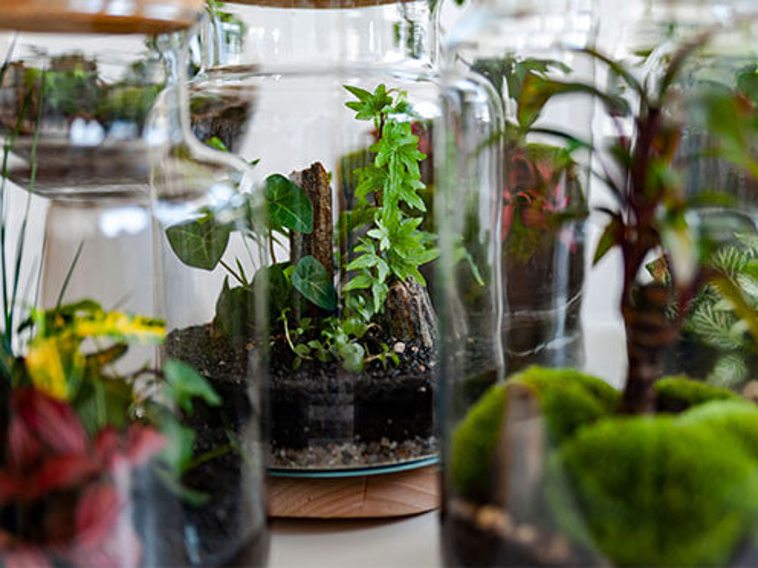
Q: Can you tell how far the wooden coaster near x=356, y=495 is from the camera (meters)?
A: 0.734 m
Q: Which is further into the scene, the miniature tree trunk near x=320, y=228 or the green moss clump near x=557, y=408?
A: the miniature tree trunk
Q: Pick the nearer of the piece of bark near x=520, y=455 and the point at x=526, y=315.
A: the piece of bark near x=520, y=455
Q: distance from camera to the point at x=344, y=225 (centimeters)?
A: 75.8 cm
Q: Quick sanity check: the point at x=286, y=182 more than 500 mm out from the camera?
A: yes
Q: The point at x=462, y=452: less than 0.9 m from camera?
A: yes
